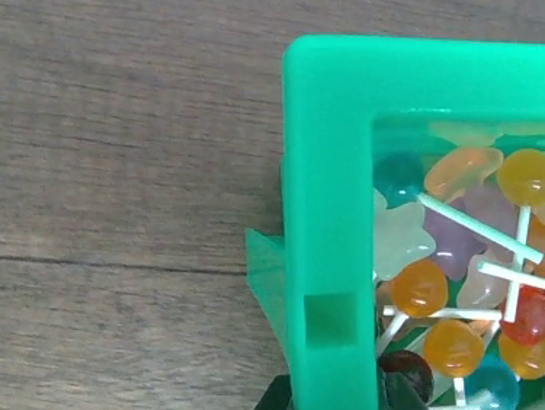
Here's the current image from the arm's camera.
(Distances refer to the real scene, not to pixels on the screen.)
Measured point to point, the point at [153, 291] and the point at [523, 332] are 9.1 cm apart.
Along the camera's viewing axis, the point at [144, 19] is 14.3 cm out.
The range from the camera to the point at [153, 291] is 14.5 cm.
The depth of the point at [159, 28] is 14.4 cm.
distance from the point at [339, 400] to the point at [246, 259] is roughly 7.6 cm
